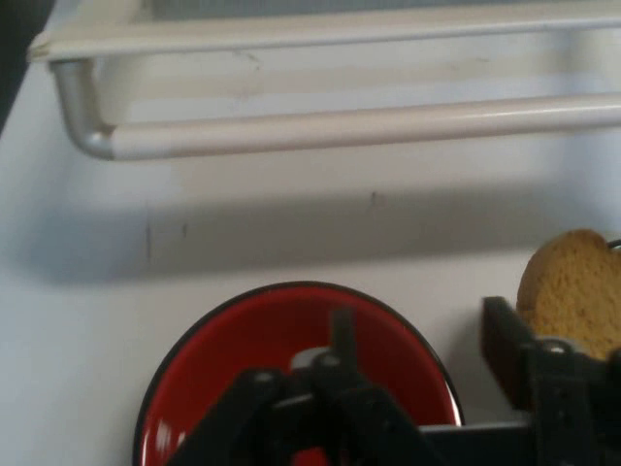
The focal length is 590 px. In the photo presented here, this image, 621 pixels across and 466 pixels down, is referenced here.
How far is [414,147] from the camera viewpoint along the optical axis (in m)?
0.44

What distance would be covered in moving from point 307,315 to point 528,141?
23.6 cm

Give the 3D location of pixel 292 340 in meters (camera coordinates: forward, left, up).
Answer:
(0.327, 0.010, -0.060)

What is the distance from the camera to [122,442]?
0.34m

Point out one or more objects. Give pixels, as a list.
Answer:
- bowl (243,339)

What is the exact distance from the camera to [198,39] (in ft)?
0.84

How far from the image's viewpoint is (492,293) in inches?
14.99

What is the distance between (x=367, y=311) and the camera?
0.32m

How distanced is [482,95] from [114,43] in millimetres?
304

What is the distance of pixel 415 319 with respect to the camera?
376 millimetres

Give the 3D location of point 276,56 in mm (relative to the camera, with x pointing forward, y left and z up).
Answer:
(486, 29, 145)

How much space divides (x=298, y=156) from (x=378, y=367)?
186 mm

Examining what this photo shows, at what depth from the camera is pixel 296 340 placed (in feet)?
1.07

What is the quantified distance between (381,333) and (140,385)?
153 mm

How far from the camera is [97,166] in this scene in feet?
1.44
